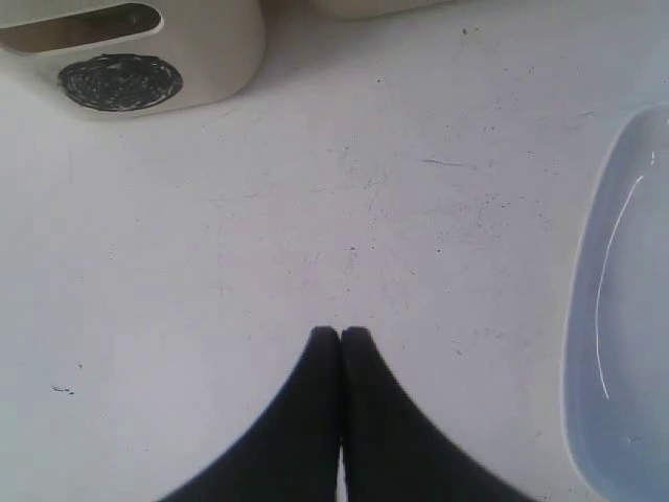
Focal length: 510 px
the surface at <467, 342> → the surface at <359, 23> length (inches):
8.9
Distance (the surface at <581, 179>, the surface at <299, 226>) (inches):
7.1
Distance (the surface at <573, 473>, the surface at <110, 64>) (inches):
13.2
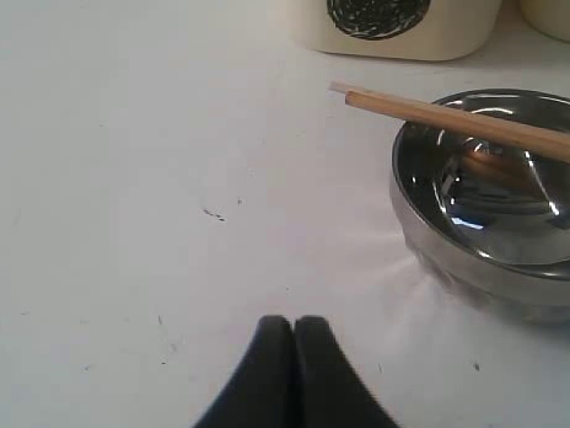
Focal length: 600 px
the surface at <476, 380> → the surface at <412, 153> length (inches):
4.0
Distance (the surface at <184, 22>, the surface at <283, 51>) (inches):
3.6
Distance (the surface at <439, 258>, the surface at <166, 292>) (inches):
5.1
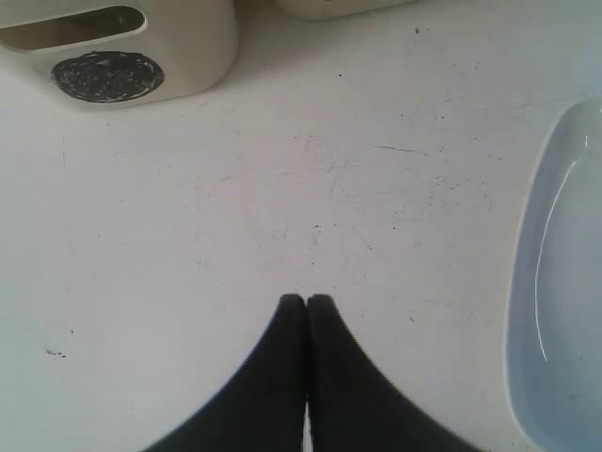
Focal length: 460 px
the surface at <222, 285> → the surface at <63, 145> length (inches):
6.4
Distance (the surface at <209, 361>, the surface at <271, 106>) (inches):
7.3
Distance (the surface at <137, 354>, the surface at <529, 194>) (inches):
11.2
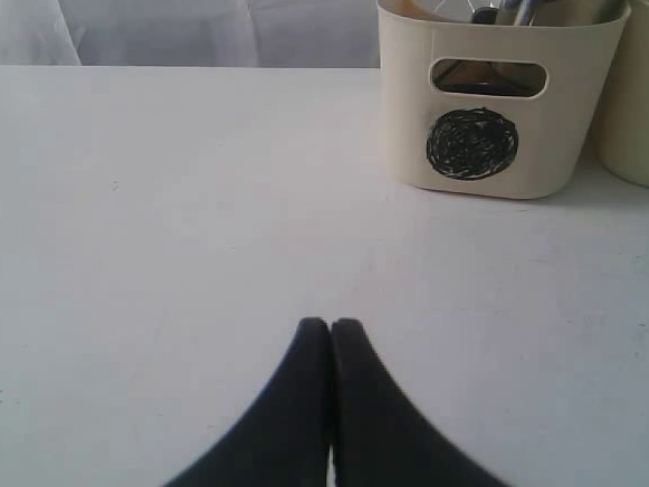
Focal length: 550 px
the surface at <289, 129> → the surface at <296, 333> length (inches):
11.1
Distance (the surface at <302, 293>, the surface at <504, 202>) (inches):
7.5
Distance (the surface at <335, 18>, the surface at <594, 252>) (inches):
18.6
